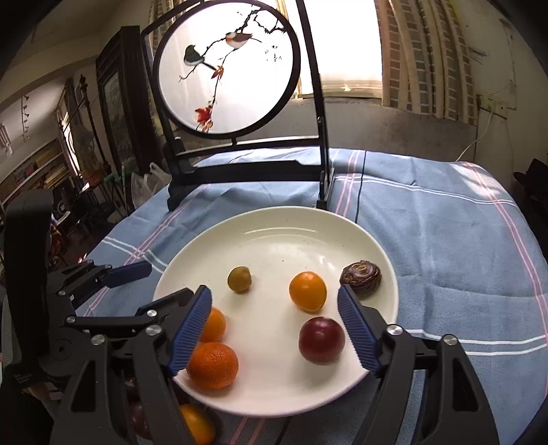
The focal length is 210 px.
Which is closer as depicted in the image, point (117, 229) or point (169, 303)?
point (169, 303)

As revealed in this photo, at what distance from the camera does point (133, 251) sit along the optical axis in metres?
0.33

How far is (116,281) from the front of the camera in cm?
15.3

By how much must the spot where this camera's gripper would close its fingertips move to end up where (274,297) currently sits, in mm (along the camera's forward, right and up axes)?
(89, -2, -33)

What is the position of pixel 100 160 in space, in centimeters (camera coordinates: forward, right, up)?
(153.4, -182.4, 75.3)

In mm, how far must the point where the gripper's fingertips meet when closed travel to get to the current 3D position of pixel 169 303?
81

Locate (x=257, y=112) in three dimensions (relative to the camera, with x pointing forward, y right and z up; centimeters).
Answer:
(32.7, -3.2, 21.3)

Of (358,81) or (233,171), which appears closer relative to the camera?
(233,171)

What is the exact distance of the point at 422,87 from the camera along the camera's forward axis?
1.585 feet

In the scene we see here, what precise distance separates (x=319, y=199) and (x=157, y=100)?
0.40 meters

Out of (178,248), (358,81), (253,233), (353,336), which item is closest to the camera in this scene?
(353,336)

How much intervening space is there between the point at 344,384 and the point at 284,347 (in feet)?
0.23

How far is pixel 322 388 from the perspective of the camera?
123 millimetres

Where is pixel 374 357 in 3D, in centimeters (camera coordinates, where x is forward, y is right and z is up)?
(6.5, 3.9, -4.9)

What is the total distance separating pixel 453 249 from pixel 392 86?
0.73 meters

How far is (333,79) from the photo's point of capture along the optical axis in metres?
0.78

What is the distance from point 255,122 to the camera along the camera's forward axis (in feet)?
1.11

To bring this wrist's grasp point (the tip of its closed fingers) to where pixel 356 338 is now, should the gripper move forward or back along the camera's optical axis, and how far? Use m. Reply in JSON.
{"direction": "back", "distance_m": 0.042}

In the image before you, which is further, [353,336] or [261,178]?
[261,178]

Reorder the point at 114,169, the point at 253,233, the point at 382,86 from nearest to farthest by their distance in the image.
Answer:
the point at 253,233
the point at 382,86
the point at 114,169

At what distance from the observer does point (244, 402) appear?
12.1cm

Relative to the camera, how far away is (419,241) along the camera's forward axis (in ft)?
0.80

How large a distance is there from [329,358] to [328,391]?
29 mm

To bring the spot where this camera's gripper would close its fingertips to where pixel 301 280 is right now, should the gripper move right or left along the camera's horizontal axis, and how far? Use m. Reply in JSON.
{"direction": "right", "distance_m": 0.023}

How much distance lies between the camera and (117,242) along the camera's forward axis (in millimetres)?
364

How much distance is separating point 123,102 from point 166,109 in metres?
1.28

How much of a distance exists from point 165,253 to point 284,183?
277mm
